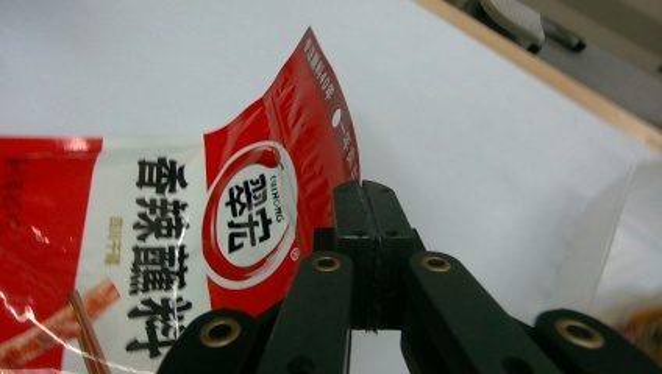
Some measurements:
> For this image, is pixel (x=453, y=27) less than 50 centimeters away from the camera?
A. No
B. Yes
B
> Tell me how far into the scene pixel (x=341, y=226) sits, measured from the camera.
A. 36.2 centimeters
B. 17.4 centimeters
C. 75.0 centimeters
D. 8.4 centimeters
D
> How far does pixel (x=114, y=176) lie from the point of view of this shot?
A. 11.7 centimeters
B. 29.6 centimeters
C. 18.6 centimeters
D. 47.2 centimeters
C
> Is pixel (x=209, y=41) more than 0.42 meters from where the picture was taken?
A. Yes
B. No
B
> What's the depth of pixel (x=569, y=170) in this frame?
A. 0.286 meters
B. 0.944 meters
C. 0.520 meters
A
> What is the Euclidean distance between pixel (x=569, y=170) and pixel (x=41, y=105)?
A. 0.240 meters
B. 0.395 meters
B
